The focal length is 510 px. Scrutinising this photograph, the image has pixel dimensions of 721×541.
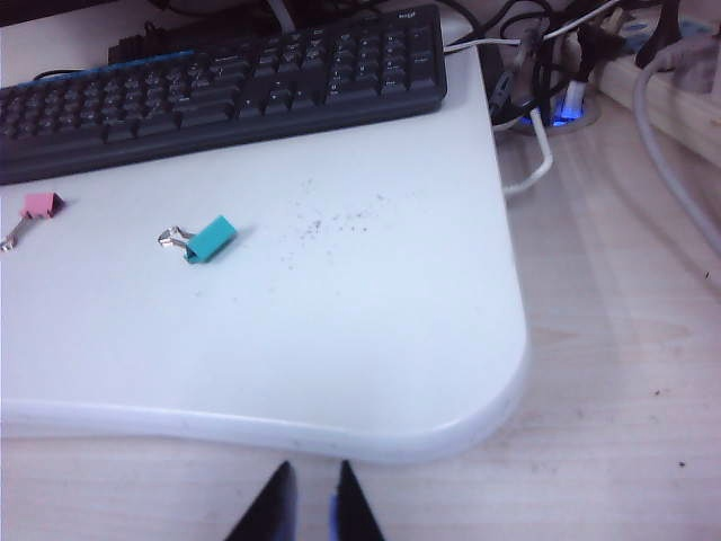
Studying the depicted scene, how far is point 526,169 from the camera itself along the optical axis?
0.375m

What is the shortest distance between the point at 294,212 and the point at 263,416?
0.427 ft

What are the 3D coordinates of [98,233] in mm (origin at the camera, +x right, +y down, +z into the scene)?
(-162, -21, 311)

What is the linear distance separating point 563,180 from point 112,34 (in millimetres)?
501

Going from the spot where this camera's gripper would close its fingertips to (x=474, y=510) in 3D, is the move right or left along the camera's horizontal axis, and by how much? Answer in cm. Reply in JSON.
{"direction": "right", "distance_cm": 5.2}

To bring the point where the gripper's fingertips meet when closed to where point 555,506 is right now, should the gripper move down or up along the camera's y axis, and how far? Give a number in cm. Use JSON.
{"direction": "down", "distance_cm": 5.5}

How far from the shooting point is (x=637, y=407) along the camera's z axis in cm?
22.4

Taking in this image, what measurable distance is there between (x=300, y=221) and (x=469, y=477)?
5.97 inches

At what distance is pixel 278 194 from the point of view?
0.305m

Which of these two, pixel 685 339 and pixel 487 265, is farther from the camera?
pixel 685 339

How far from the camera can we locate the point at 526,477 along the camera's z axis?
210 mm

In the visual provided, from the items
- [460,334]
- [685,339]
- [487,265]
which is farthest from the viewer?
[685,339]

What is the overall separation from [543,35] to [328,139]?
21.9cm

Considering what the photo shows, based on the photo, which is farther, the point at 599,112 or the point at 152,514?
the point at 599,112

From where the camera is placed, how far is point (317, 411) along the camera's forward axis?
185 mm

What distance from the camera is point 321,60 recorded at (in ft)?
1.271

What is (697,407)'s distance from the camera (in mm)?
219

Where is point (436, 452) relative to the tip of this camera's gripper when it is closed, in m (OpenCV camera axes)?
(0.032, 0.025, 0.078)

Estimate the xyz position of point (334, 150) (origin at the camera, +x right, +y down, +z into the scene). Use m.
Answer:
(-0.021, -0.077, 0.332)

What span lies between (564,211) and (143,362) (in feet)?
0.859

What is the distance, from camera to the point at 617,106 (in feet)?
1.371

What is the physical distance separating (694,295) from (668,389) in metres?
0.063

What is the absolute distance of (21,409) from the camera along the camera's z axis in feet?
0.717

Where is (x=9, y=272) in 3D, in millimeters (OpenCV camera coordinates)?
(-208, 2, 299)

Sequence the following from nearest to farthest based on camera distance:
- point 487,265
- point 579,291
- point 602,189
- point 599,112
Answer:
point 487,265 < point 579,291 < point 602,189 < point 599,112

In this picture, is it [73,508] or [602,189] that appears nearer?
[73,508]

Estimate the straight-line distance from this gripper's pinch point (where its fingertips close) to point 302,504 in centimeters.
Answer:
13.8
